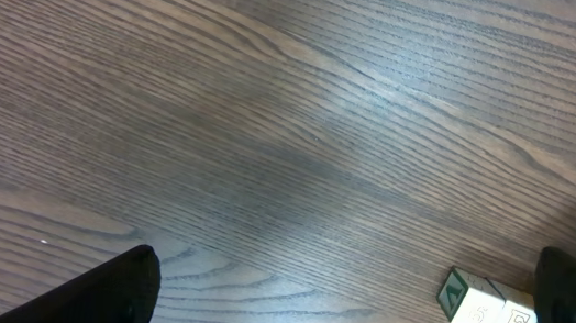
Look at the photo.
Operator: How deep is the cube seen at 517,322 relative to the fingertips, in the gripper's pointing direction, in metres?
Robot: 0.099m forward.
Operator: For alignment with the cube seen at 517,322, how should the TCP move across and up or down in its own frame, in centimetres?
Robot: Go 12.6cm right and 15.5cm down.
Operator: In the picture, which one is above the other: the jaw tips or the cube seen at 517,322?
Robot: In the picture, the jaw tips are above the cube seen at 517,322.
